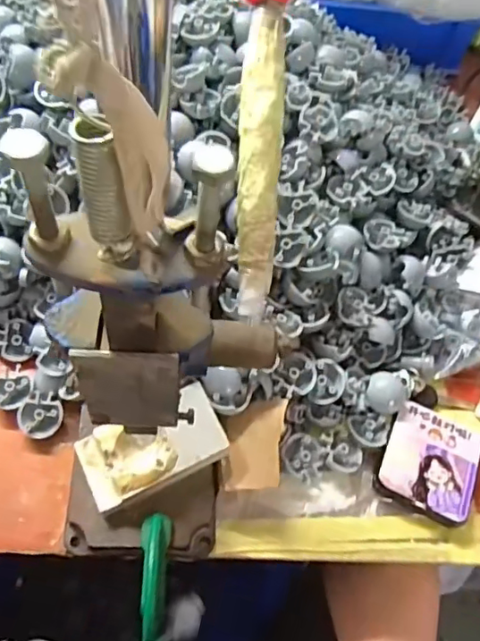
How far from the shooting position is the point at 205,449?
16.44 inches

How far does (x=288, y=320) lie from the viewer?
1.500 feet

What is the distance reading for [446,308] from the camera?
53.1cm

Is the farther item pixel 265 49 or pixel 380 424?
pixel 380 424

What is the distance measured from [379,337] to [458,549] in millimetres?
185

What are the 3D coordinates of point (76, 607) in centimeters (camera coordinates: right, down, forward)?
(-23.0, 40.2, 75.6)

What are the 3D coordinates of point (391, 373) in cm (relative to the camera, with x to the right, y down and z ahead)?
(13.8, 4.8, 50.1)

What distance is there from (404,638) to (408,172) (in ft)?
1.440

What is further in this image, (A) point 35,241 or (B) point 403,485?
(B) point 403,485

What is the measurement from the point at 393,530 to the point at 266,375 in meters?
0.165

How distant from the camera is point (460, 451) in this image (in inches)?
18.82

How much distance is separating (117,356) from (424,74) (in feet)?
2.351

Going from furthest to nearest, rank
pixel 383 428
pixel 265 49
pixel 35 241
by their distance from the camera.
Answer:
pixel 383 428, pixel 265 49, pixel 35 241

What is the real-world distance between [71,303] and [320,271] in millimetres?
247

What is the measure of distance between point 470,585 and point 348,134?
690 mm

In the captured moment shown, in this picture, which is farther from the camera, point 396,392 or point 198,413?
point 396,392

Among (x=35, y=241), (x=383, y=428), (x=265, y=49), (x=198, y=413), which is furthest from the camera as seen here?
(x=383, y=428)

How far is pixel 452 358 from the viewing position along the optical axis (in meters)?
0.522

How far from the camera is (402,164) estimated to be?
0.557 metres

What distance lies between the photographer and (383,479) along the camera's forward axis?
458mm

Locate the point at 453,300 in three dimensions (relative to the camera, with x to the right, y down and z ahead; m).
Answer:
(0.207, -0.020, 0.532)

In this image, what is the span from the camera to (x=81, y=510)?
40.7 centimetres

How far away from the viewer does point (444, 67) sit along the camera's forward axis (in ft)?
2.639
